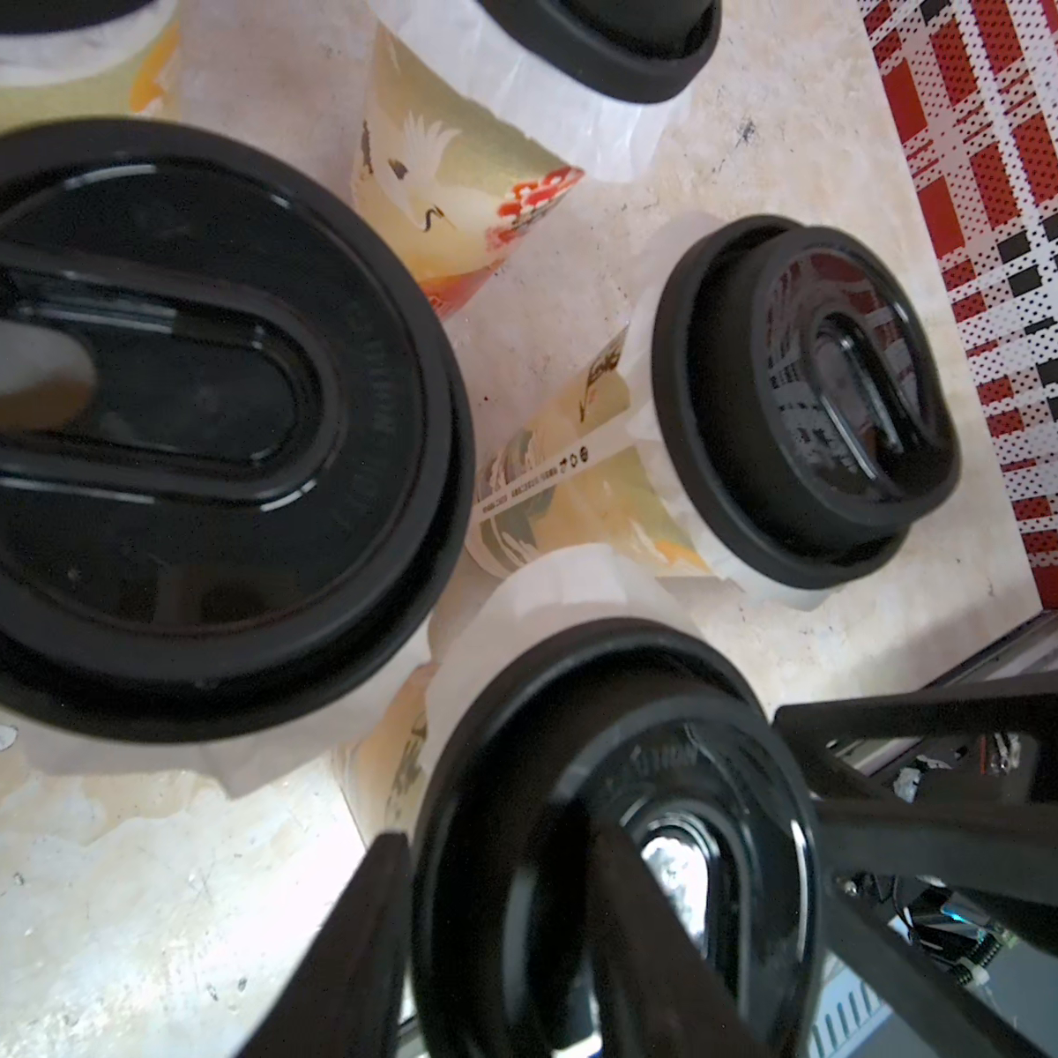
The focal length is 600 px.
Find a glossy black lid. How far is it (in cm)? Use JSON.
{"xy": [800, 398], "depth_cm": 13.3}
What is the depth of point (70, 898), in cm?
21.0
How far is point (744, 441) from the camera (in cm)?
13.0
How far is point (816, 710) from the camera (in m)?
0.18
